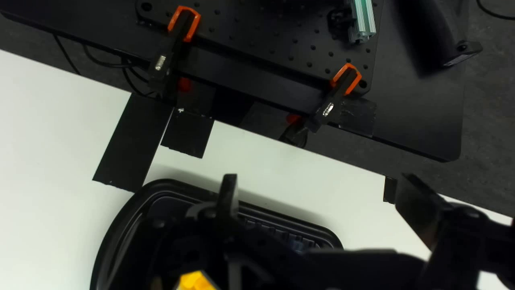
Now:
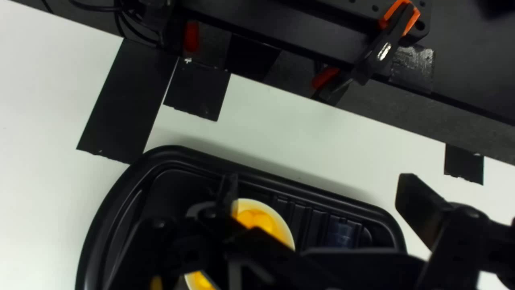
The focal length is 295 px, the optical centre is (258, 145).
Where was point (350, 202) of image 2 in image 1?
[303, 223]
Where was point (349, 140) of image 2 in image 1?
[307, 173]
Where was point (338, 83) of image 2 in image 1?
[300, 127]
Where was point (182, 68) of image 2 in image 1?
[176, 116]
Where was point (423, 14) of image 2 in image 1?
[365, 75]
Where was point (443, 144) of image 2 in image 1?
[383, 176]
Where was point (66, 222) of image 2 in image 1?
[83, 237]
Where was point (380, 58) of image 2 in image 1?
[324, 114]
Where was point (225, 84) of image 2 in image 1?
[209, 129]
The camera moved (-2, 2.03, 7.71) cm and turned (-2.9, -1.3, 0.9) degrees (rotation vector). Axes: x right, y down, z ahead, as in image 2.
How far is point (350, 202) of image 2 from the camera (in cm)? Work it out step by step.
In image 1: (303, 223)
Lens distortion: small
Without the rotation = (303, 223) rotated by (2.9, 1.3, -0.9) degrees = (310, 207)
Parallax in x = 310 - 350 = -40 px
Pixels from centre = 310 - 258 = 52 px
Depth = (focal length · move right - pixels from centre · move ahead) / parallax = (295 · (-2) - 52 · 7.71) / (-40) = (-590 - 400.92) / (-40) = -990.92 / (-40) = 24.8 cm
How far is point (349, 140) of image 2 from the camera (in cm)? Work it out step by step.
In image 1: (307, 173)
Lens distortion: small
Without the rotation = (307, 173) rotated by (2.9, 1.3, -0.9) degrees = (314, 157)
Parallax in x = 314 - 349 = -35 px
Pixels from centre = 314 - 258 = 56 px
Depth = (focal length · move right - pixels from centre · move ahead) / parallax = (295 · (-2) - 56 · 7.71) / (-35) = (-590 - 431.76) / (-35) = -1021.76 / (-35) = 29.2 cm
